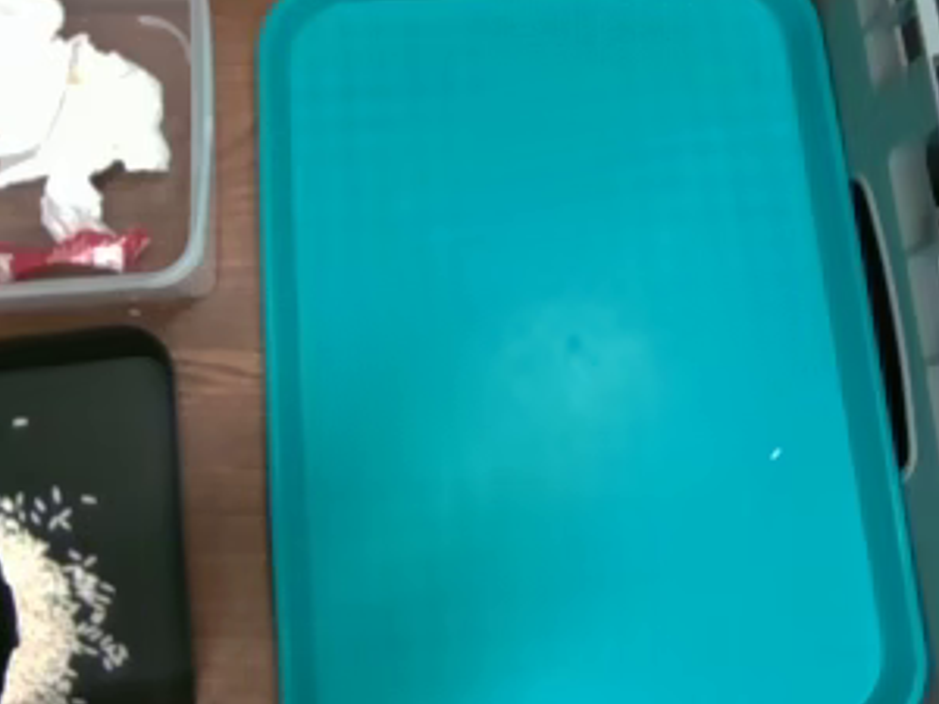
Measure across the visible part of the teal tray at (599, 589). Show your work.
True size ≈ 30.2 cm
Edge pixels: (272, 386), (875, 359)
Apparent size = √((875 − 272)² + (386 − 359)²) = 604 px
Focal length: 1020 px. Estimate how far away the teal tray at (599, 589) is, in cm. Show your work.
Depth = focal length × true size ÷ apparent size = 1020 × 30.2 ÷ 604 = 51.0 cm
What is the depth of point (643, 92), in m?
0.550
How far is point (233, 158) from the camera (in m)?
0.527
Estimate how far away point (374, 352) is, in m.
0.506
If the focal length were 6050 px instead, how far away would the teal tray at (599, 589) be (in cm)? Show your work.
Depth = focal length × true size ÷ apparent size = 6050 × 30.2 ÷ 604 = 302.5 cm
